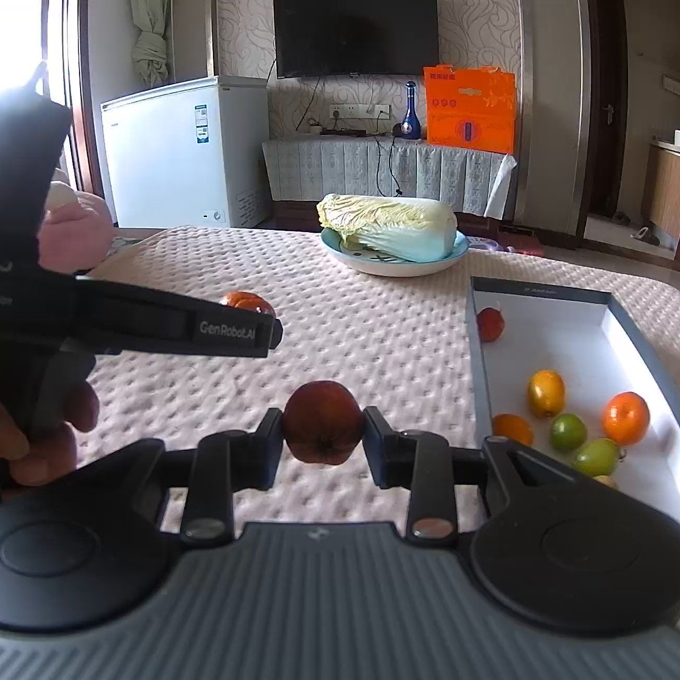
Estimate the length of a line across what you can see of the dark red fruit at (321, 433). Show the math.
Actual size ~ 2.8 cm
Endpoints: (319, 464), (326, 380)
Size in pixels = sqrt((326 - 319)**2 + (464 - 380)**2) = 84 px
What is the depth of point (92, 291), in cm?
10.3
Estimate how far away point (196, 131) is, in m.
1.674
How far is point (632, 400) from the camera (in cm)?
20.9
